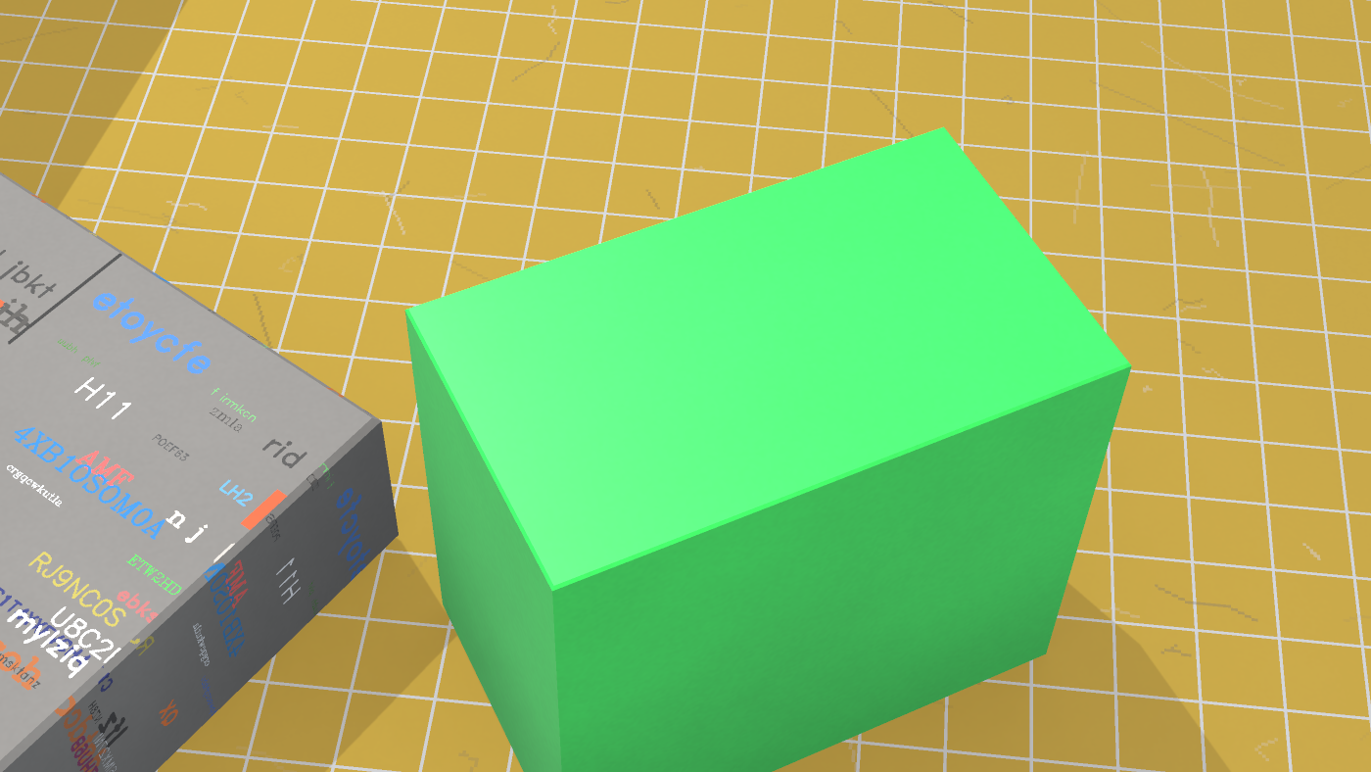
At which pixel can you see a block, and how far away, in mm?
[762,467], 220 mm

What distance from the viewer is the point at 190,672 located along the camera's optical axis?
259 mm

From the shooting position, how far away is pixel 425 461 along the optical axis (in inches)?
10.03

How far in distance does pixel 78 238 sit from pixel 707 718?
0.11 m

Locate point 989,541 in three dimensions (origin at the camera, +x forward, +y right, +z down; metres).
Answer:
(0.246, 0.036, 0.018)

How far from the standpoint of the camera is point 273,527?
25.8cm

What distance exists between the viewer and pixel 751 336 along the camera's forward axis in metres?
0.23

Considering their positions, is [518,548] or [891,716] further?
[891,716]

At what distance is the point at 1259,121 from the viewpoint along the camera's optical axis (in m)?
0.34

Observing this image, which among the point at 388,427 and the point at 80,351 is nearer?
the point at 80,351

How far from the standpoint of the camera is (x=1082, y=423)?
0.771ft

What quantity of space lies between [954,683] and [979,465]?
0.163 ft

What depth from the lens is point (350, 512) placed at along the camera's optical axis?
272 mm

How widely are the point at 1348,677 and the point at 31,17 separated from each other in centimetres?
23.4

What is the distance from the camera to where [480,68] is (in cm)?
34.6

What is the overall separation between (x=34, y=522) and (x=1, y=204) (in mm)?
55

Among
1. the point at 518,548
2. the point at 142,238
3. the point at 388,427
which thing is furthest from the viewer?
the point at 142,238

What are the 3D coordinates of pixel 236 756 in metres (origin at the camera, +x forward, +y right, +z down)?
(0.266, -0.057, 0.047)
